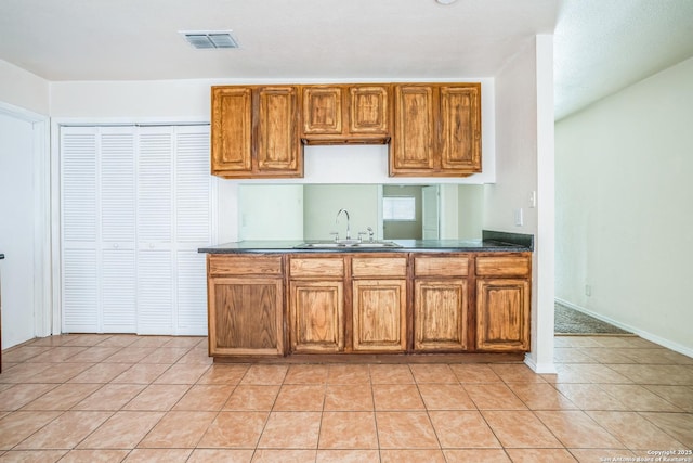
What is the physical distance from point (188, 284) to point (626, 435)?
11.5 feet

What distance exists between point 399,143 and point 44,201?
11.1 feet

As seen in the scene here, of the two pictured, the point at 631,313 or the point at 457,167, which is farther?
the point at 631,313

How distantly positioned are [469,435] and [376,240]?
6.82 feet

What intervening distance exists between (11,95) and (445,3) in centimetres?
362

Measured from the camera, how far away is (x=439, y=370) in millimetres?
2961

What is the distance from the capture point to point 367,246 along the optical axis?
316 centimetres

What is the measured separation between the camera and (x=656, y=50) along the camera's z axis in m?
3.08

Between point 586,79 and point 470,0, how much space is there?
2.01m

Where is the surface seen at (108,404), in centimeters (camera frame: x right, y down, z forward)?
(-146, 106, 241)

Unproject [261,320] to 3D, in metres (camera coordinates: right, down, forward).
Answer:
(-0.66, 0.69, 3.04)

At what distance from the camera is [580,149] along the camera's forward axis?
4.74 metres

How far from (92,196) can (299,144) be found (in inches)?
85.0

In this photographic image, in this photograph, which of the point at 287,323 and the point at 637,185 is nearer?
the point at 287,323

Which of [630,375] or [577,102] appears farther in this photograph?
[577,102]

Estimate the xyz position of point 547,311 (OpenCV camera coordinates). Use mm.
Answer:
(1483, 591, 2893)

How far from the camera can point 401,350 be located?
3.03 meters

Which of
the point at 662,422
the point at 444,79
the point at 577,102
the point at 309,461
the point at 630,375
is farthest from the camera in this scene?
the point at 577,102

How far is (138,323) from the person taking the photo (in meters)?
3.82

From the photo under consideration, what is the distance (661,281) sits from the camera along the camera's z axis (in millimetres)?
3561

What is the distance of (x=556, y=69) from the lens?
137 inches

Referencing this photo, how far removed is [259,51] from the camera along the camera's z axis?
10.1 ft

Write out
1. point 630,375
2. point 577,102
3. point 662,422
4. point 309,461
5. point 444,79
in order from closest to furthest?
point 309,461, point 662,422, point 630,375, point 444,79, point 577,102
